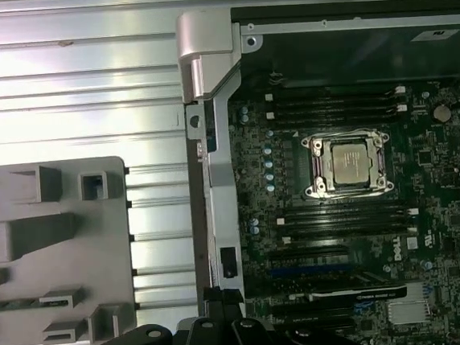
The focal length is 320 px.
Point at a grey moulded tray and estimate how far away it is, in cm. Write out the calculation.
Location: (39, 258)
Edge pixels: (31, 164), (40, 344)
Size in the image = √((40 − 31)² + (344 − 164)²) = 180 px
Physical size ≈ 20.5 cm
Distance from the camera = focal length × physical size / size in the image = 320 × 20.5 / 180 = 36.4 cm
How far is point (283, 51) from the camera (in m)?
0.255
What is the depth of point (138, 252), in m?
0.371
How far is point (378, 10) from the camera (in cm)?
21.4
